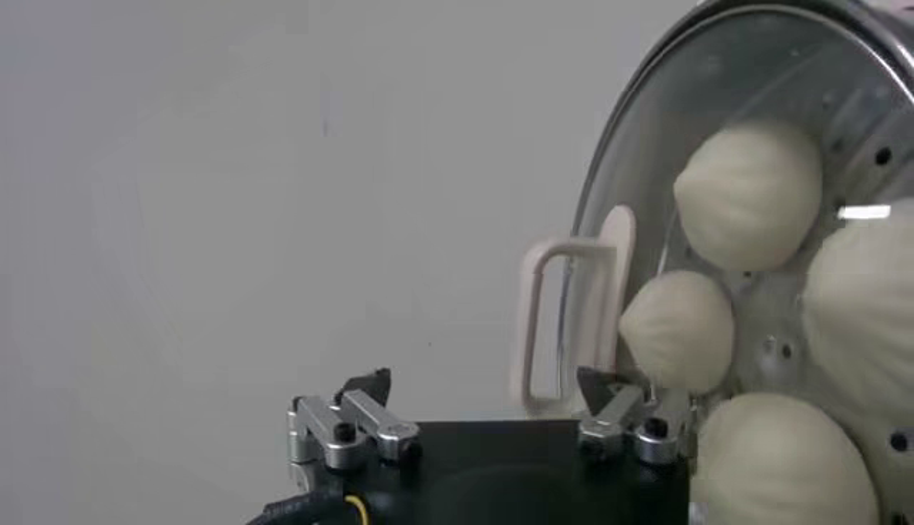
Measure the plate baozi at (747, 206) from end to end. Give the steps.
Physical span ~ 7.3 cm
Opposite edges: (747, 123), (747, 270)
Span in the image = 270 - 123 = 147 px
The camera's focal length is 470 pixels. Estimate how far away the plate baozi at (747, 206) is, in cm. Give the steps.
Depth = focal length * physical span / span in the image = 470 * 7.3 / 147 = 23.3 cm
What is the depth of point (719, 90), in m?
0.25
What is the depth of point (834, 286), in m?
0.15
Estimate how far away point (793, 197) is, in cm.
21.2
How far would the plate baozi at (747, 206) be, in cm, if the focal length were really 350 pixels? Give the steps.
Depth = focal length * physical span / span in the image = 350 * 7.3 / 147 = 17.4 cm
